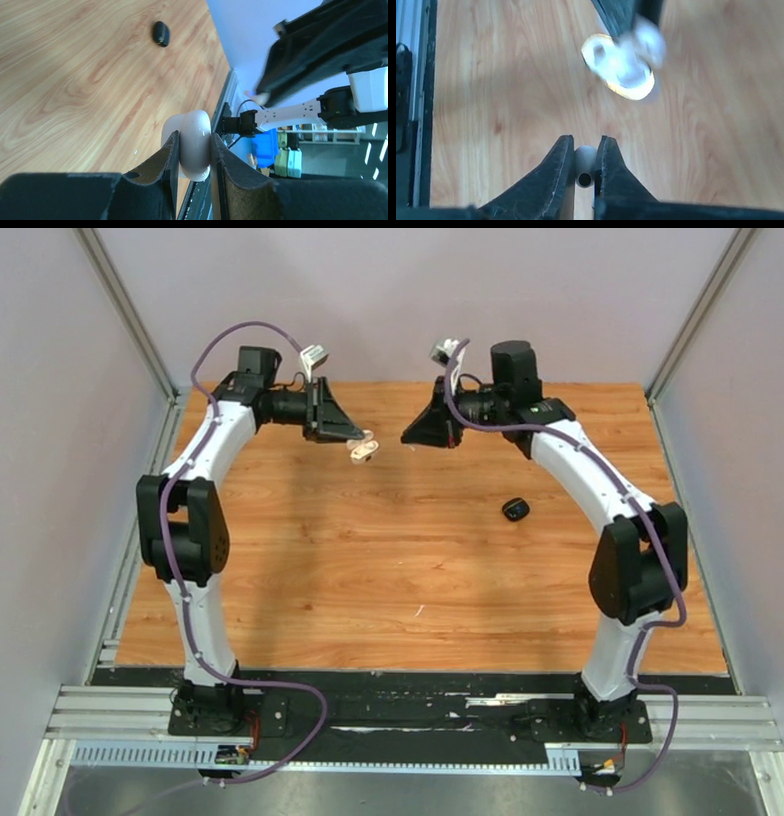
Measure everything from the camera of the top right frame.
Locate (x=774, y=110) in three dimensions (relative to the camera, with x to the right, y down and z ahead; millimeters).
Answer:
(201, 0, 374)

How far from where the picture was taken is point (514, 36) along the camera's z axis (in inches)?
21.93

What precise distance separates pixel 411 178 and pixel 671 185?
37.5 cm

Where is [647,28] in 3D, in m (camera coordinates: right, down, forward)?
(0.032, -0.045, 0.194)

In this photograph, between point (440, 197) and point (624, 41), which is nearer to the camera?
point (624, 41)

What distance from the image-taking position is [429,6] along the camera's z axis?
70.2cm

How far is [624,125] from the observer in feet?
1.407

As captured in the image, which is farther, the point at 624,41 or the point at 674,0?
the point at 674,0

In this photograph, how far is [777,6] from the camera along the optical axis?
0.420 metres

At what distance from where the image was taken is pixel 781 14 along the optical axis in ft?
1.357

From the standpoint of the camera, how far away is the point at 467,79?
0.556m

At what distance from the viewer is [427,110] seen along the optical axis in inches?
22.20

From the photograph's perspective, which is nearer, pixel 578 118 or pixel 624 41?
pixel 624 41

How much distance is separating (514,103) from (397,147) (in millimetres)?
199

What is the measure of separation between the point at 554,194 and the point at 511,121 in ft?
1.372

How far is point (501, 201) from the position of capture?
83 mm

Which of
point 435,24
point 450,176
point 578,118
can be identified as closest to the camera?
point 578,118

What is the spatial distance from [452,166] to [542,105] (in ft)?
0.512

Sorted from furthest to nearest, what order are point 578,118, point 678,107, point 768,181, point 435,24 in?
point 435,24, point 578,118, point 678,107, point 768,181

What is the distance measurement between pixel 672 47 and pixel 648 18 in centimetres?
26.2

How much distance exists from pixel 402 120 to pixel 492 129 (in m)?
0.170

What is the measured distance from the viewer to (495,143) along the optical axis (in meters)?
0.485

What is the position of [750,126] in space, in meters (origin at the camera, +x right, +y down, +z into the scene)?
(0.175, 0.019, 0.375)
